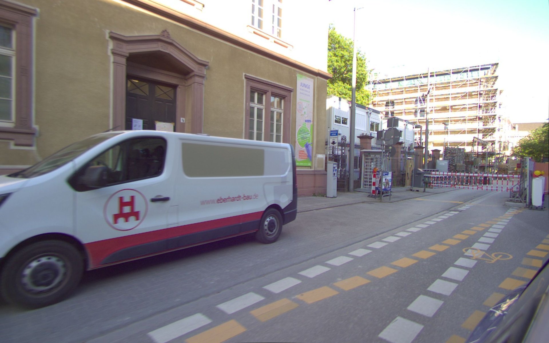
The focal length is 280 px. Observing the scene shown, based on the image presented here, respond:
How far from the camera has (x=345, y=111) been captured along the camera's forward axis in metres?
18.7

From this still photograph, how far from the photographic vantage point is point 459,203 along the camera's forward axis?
478 inches

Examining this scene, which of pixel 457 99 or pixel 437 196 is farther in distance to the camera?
pixel 457 99

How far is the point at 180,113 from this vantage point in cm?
966

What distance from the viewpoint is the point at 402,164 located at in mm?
22992

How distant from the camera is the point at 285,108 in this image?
40.7 feet

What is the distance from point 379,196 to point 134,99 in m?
11.2

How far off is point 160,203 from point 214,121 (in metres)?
6.40

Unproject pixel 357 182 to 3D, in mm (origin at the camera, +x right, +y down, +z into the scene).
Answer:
(5325, 853, 17375)

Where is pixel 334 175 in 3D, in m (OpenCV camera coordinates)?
(3.98, 0.47, 17.70)

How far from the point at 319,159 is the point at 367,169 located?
16.8 feet

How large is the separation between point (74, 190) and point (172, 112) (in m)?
6.97

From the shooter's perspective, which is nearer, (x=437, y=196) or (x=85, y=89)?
(x=85, y=89)

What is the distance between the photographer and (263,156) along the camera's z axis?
535 cm

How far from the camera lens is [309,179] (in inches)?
528

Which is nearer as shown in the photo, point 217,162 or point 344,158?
point 217,162

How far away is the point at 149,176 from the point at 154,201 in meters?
0.34

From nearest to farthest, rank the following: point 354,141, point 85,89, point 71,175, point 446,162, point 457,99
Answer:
point 71,175, point 85,89, point 354,141, point 446,162, point 457,99

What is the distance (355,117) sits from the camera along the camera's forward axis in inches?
771

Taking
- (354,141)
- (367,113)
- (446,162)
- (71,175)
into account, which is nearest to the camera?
(71,175)

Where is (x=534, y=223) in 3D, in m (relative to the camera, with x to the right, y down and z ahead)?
(7.25, 1.47, 7.80)

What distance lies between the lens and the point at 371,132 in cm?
2132

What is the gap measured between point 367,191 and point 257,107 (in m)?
8.24
